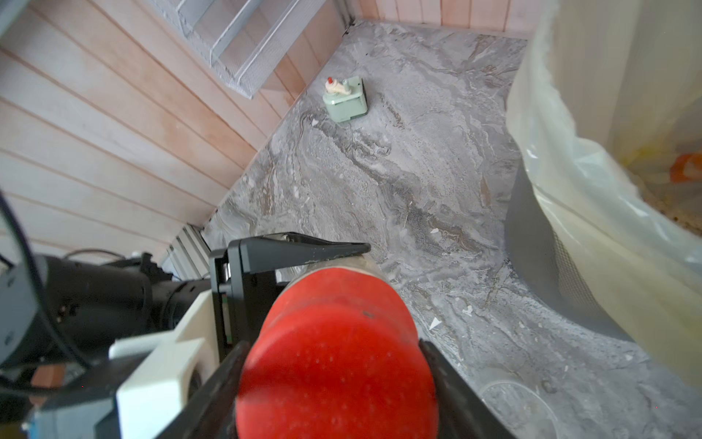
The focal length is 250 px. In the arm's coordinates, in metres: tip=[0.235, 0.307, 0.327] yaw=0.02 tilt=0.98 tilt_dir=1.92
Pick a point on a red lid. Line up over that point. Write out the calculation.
Red lid: pixel (335, 352)
Spot straight below the gripper: (338, 356)
Offset right in the picture ≈ 0.011 m
Offset up in the picture ≈ 0.002 m
Picture right, in the arm's axes = (cos(yaw), sin(yaw)) = (cos(0.02), sin(0.02)) = (1.000, 0.020)
Picture up, in the arm's axes = (-sin(yaw), cos(yaw)) = (-0.020, 1.000)
Move = offset right · picture right + offset up · picture up = 0.011 · (1.000, 0.020) + 0.002 · (-0.020, 1.000) = (0.011, 0.002) m
New position = tip + move = (0.235, 0.307) + (0.011, 0.002) = (0.246, 0.309) m
Distance to move = √(0.011² + 0.002²) = 0.011 m
Lined up to begin with (within 0.02 m)? 0.011 < 0.02, so yes
